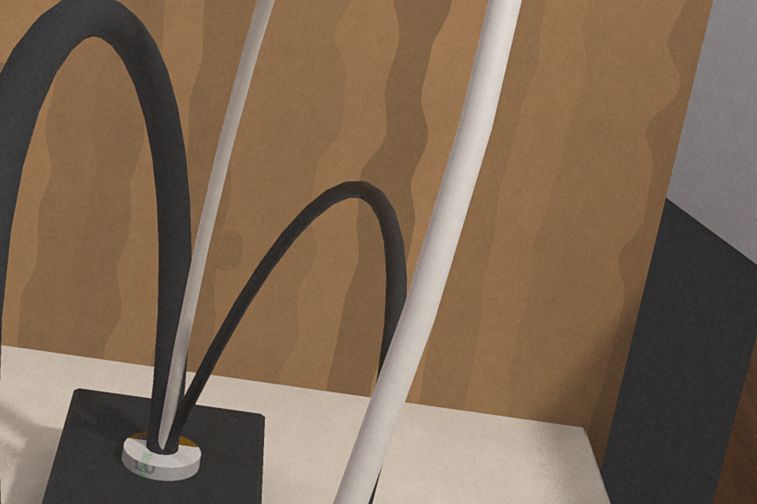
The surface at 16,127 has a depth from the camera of thirty-eight centimetres.
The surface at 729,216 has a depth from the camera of three hundred seventy-four centimetres.
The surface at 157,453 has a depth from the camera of sixty-two centimetres.
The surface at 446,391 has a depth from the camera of seventy-seven centimetres.
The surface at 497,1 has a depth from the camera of twenty-four centimetres.
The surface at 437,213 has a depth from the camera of twenty-four centimetres.
